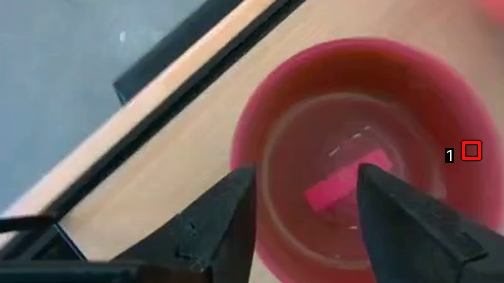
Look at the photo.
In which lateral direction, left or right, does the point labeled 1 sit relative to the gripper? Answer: right
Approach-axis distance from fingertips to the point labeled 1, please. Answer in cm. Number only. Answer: 6.9
